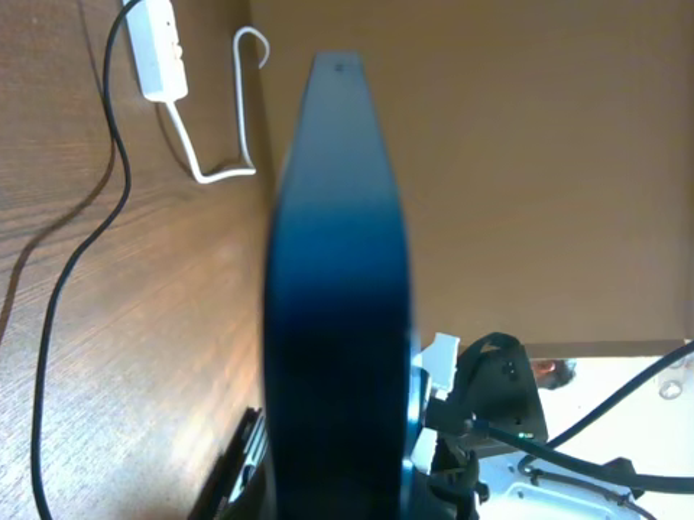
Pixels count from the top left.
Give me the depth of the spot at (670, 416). 2682 millimeters
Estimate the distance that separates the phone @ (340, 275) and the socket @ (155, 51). 469 millimeters
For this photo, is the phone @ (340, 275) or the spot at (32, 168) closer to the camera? the phone @ (340, 275)
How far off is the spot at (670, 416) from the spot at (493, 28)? 2778 millimeters
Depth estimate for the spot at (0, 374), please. 268 millimeters
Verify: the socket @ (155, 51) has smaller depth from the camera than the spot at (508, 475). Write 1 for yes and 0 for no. 0
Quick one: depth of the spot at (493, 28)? 816 millimeters
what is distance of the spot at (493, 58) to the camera 827 millimeters
